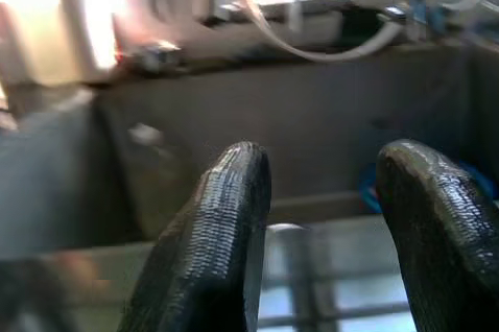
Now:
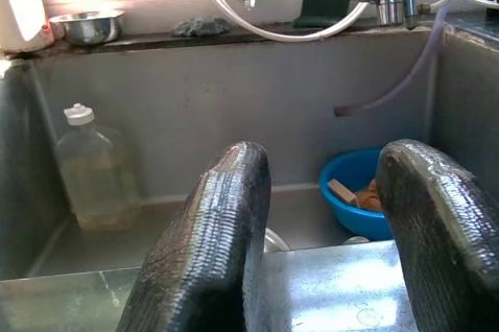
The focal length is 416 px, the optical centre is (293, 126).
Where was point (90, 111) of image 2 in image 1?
[152, 130]
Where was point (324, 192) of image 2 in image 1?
[366, 199]
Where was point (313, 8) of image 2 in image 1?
[348, 30]
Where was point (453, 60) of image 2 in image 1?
[484, 70]
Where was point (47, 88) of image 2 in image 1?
[118, 112]
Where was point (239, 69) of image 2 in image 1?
[284, 88]
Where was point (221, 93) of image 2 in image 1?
[268, 111]
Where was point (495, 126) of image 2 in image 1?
out of view
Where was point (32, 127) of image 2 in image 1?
[107, 146]
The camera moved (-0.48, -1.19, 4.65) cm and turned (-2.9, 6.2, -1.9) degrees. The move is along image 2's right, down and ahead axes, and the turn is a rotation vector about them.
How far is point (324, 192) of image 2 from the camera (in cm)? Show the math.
Same point in image 1: (366, 199)
Lens distortion: small
Corrected for the turn = (366, 199) rotated by (2.9, -6.2, 1.9) degrees = (318, 178)
Shift in y = 178 − 192 = -14 px
Pixels from centre = 178 − 126 = 52 px
Depth = (focal length × move down − pixels from centre × move ahead) ÷ shift = (416 × (-1.19) − 52 × 4.65) ÷ (-14) = (-495.04 − 241.8) ÷ (-14) = -736.84 ÷ (-14) = 52.6 cm
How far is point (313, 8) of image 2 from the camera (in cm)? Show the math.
Same point in image 1: (348, 30)
Lens distortion: small
Corrected for the turn = (348, 30) rotated by (2.9, -6.2, 1.9) degrees = (307, 10)
Shift in x = 307 − 313 = -6 px, too small to triangulate
Depth ≈ 56.9 cm
